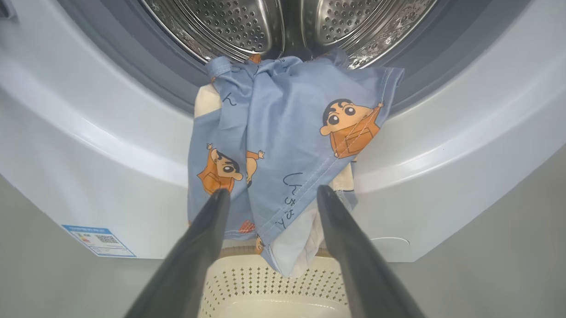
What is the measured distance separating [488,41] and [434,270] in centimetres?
46.1

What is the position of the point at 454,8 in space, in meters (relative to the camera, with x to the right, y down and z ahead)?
(0.133, -0.116, 0.173)

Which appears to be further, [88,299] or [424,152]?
[88,299]

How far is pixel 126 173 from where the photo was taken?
22.8 cm

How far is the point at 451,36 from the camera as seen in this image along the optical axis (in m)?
0.171

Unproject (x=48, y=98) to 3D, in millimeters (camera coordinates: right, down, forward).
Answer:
(-199, -52, 181)

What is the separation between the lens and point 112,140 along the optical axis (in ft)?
0.703

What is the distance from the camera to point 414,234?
344mm

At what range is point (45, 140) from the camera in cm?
19.6

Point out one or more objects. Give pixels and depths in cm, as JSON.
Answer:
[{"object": "steel drum", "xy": [225, 24], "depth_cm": 47.5}]

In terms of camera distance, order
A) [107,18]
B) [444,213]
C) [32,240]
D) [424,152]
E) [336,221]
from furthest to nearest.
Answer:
[32,240], [444,213], [424,152], [107,18], [336,221]

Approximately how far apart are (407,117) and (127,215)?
0.346 metres

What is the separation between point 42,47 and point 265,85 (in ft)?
0.559

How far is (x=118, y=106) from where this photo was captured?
198 mm

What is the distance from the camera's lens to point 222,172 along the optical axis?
8.00 inches

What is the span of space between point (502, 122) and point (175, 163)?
323 millimetres

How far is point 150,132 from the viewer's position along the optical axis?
0.218 m

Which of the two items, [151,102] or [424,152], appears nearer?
[151,102]
